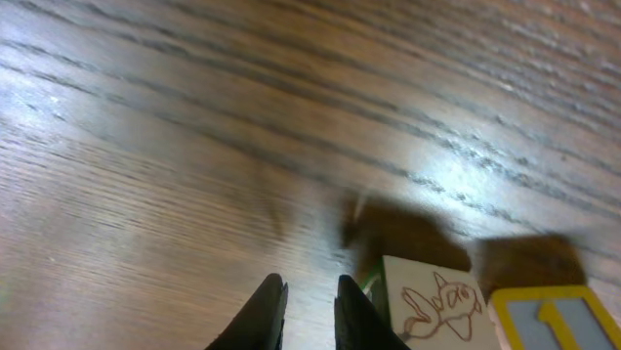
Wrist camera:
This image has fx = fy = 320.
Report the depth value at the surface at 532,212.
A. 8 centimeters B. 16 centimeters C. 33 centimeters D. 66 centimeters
A
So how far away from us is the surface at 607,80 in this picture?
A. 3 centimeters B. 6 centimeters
B
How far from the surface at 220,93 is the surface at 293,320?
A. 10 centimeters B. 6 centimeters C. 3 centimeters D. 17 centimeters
A
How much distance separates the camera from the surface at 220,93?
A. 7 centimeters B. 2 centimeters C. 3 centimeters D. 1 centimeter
A
